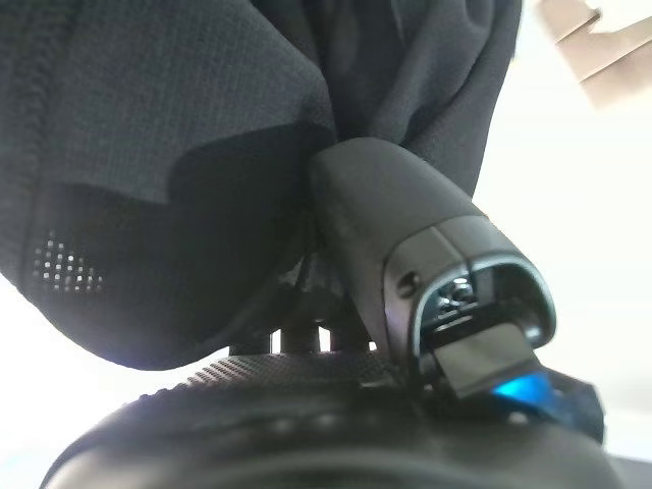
the depth at the spot at pixel (x=474, y=79) (millimeters)? Reply in plain English. -> Depth: 115 millimeters.
Camera distance of the spot at pixel (x=469, y=94) (millimeters)? Reply in plain English. -> I'd estimate 115 millimeters.
